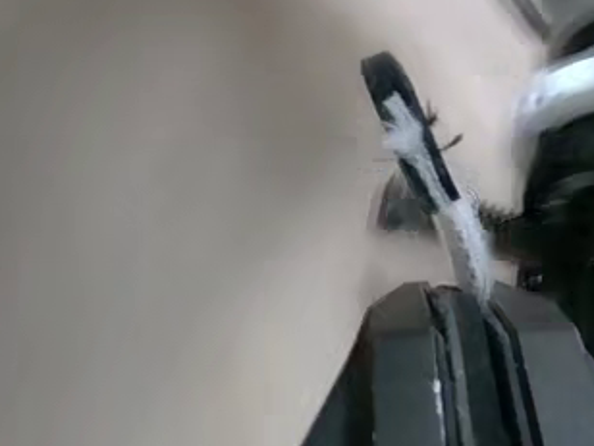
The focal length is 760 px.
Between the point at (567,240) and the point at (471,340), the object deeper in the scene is the point at (567,240).
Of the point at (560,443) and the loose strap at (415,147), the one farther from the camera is the loose strap at (415,147).
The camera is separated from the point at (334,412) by 6.9 cm.
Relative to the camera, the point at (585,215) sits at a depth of 16.5 cm.
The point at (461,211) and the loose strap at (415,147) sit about 1.0 cm from each other.
